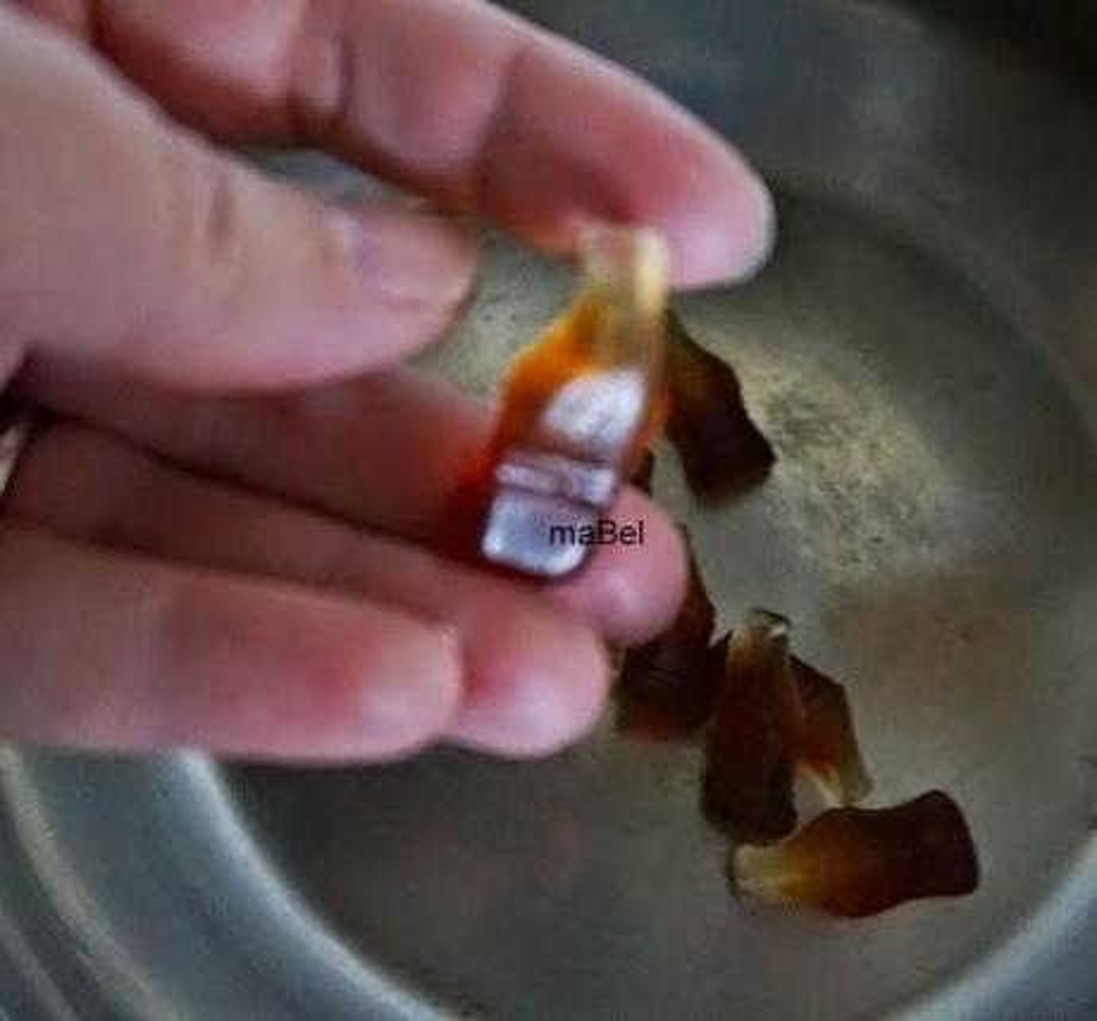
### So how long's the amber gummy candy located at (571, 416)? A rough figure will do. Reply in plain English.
The object referred to as the amber gummy candy located at (571, 416) is roughly 4 centimetres long.

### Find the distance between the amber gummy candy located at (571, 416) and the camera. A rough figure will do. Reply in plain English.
Relative to the camera, the amber gummy candy located at (571, 416) sits at a depth of 37 centimetres.

